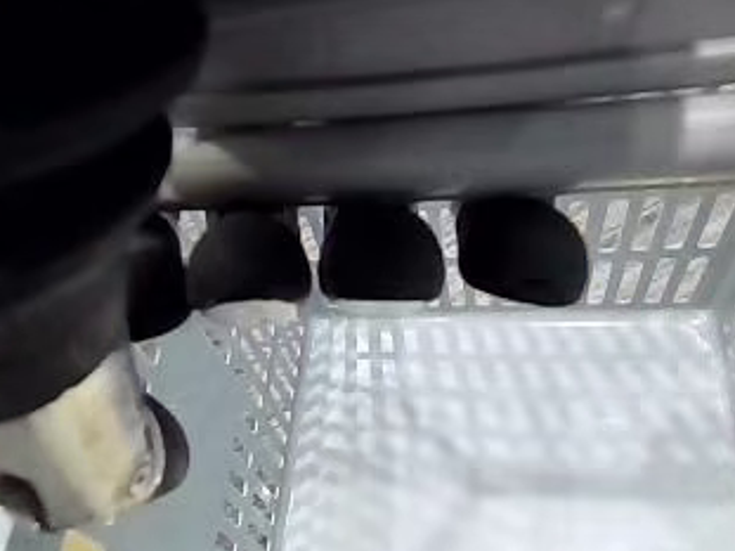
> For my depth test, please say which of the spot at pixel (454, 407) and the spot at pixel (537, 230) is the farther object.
spot at pixel (454, 407)
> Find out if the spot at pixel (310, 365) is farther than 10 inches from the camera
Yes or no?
yes
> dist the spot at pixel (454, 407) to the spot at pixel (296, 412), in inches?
3.1
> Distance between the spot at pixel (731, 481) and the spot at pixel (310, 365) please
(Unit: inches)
7.7
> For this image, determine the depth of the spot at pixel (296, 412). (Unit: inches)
14.5
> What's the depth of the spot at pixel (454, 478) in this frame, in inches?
13.6
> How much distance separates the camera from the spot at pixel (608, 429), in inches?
13.9
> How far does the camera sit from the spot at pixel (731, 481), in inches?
13.2
